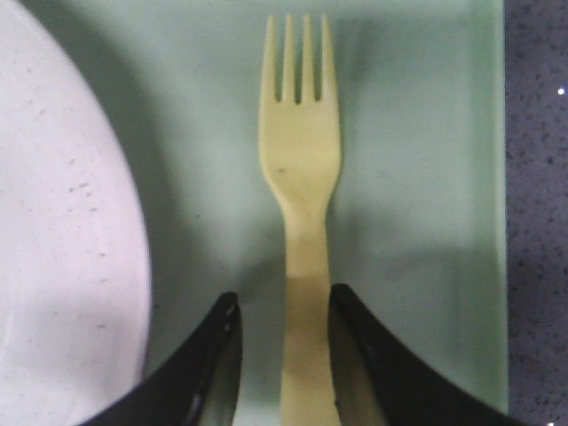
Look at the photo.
Prompt: Checking: how far is the spot at pixel (104, 388) from my camera right now? Tell me briefly.
Response: Somewhere near 12 cm.

Prompt: How much is the distance from the spot at pixel (91, 138) to the spot at pixel (185, 292)? Tell me briefly.
Response: 5 cm

Prompt: how far away is the spot at pixel (185, 292) from the camera in this shot
Tell me briefly.
Response: That's 13 cm.

Prompt: Tell me the distance between the spot at pixel (104, 388) and the spot at pixel (23, 232). Tell me briefly.
Response: approx 5 cm

Prompt: Estimate the distance from the camera to the spot at pixel (534, 400). Tell me briefly.
Response: Around 14 cm.

Prompt: how about the spot at pixel (349, 236), is it farther than 20 cm from the camera
Write 1 for yes and 0 for no.
Response: 0

